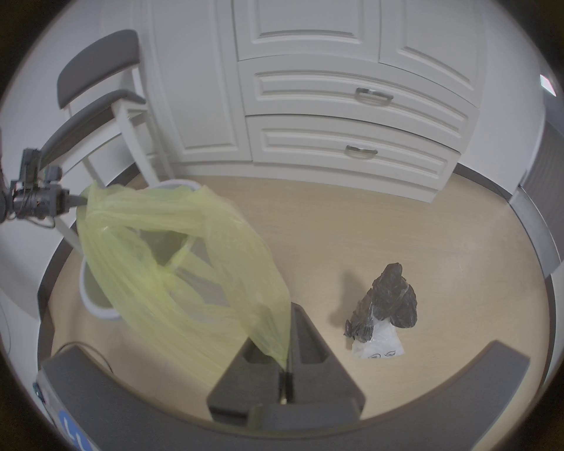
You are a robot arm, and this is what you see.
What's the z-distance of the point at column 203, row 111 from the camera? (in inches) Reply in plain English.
The depth of the point at column 203, row 111 is 17.4 inches.
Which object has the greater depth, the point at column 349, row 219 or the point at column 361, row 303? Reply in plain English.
As for the point at column 349, row 219 and the point at column 361, row 303, the farther away is the point at column 349, row 219.
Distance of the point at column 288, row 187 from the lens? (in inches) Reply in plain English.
The distance between the lens and the point at column 288, row 187 is 23.3 inches.
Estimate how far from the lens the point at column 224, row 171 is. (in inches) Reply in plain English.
In camera coordinates, the point at column 224, row 171 has a depth of 25.7 inches.
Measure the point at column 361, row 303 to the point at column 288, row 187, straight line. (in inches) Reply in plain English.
Between the point at column 361, row 303 and the point at column 288, row 187, the distance is 18.8 inches.
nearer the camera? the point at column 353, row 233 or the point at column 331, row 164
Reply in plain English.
Weighing the point at column 353, row 233 against the point at column 331, row 164 for camera distance, the nearer is the point at column 353, row 233.
